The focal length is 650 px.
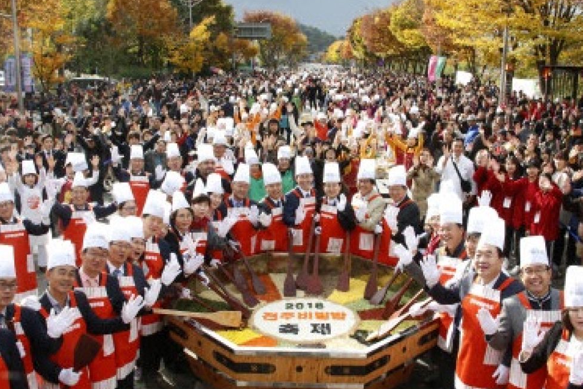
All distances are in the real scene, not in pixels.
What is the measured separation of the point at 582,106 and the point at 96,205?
61.5ft

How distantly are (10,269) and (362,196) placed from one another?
180 inches

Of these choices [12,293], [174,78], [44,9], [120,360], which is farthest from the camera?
[174,78]

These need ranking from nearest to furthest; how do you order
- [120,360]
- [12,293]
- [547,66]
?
1. [12,293]
2. [120,360]
3. [547,66]

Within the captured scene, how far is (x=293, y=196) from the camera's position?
26.8 feet

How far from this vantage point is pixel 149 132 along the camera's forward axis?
46.7 ft

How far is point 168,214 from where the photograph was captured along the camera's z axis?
690cm

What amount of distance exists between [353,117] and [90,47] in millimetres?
30972

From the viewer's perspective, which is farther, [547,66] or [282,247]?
[547,66]

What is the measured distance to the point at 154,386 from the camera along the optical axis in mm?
6561

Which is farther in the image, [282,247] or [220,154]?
[220,154]

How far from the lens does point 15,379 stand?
390 centimetres

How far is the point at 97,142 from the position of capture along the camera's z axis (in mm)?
13418

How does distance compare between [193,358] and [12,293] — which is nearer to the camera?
[12,293]

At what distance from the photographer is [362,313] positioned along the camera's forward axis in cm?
675

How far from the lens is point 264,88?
126 ft

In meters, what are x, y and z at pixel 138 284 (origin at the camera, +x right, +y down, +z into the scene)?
(-1.24, 0.73, 5.34)

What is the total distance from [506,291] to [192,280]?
3564mm

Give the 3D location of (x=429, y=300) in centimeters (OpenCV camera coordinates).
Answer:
(128, 98, 599)

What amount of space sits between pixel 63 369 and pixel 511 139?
39.2 ft

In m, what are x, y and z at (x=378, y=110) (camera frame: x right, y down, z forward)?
(3.26, -3.12, 24.33)

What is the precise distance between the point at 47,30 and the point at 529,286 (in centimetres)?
3289

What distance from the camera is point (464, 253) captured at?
569cm
